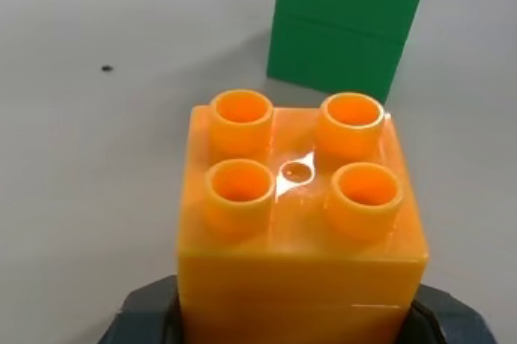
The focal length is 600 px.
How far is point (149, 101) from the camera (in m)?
0.15
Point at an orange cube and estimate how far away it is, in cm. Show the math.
Location: (302, 248)
Endpoints: (178, 246), (426, 246)
Size in pixels = 426 − 178 = 248 px
Real size ≈ 3.2 cm
Distance from the camera = focal length × real size ÷ size in pixels = 600 × 3.2 ÷ 248 = 7.7 cm
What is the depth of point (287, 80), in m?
0.16
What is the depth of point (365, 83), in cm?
15.1
